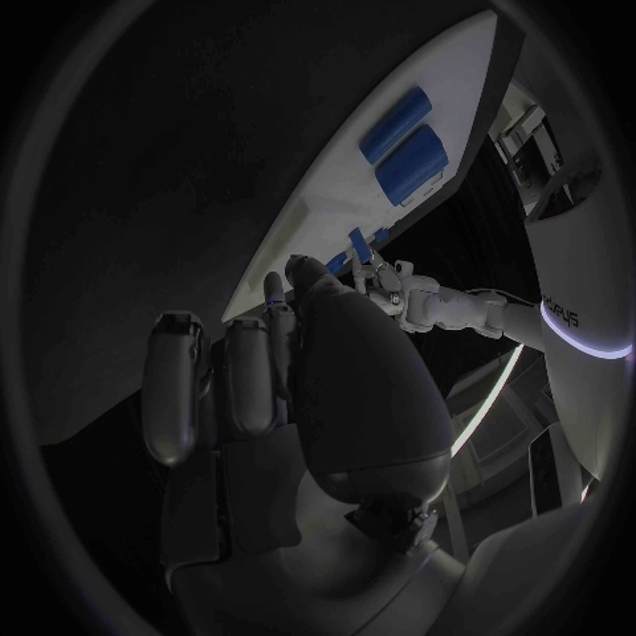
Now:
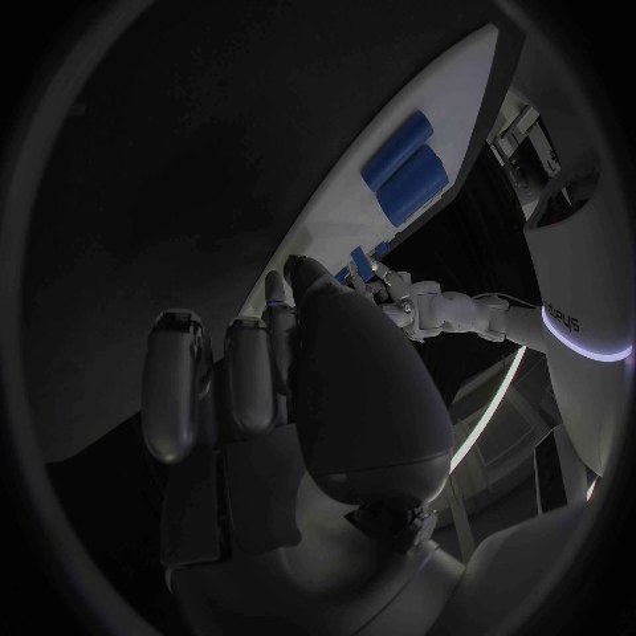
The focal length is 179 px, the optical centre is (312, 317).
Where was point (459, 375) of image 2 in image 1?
[455, 370]
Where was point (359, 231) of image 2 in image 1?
[358, 210]
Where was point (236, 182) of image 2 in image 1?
[232, 144]
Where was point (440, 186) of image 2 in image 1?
[440, 165]
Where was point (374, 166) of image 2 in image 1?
[372, 139]
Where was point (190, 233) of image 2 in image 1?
[185, 196]
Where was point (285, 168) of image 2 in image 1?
[282, 135]
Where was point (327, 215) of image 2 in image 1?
[325, 189]
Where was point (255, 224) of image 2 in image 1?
[251, 192]
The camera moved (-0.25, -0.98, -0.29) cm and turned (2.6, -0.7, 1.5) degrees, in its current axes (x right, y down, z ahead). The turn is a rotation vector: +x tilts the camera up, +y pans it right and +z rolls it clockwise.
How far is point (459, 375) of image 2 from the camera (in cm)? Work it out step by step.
Same point in image 1: (455, 370)
Lens distortion: too large to triangulate
Depth by eye ≈ 106.1 cm
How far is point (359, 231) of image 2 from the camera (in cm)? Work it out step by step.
Same point in image 1: (358, 210)
Lens distortion: too large to triangulate
Depth by eye ≈ 19.2 cm
